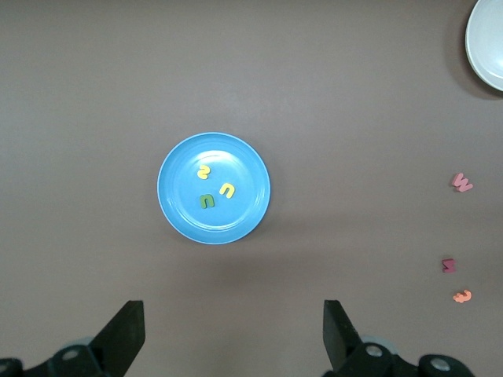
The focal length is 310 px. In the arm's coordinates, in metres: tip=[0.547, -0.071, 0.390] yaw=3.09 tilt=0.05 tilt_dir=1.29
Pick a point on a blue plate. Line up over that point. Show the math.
Blue plate: pixel (214, 184)
Spot straight below the gripper: (251, 196)
Error right in the picture: about -0.066 m
Error up in the picture: about 0.023 m
Picture right, in the arm's axes = (cos(yaw), sin(yaw)) = (cos(3.09), sin(3.09)) = (-0.999, 0.052)
Picture up, in the arm's axes = (-sin(yaw), cos(yaw)) = (-0.052, -0.999)
Move = error right * picture right + error up * picture up = -0.066 * (-0.999, 0.052) + 0.023 * (-0.052, -0.999) = (0.065, -0.026) m
Target = tip + move = (0.547, -0.071) + (0.065, -0.026) = (0.612, -0.097) m
Length of the move = sqrt(0.065^2 + (-0.026)^2) = 0.070 m
Lined up to begin with (within 0.02 m)? 0.070 >= 0.02, so no
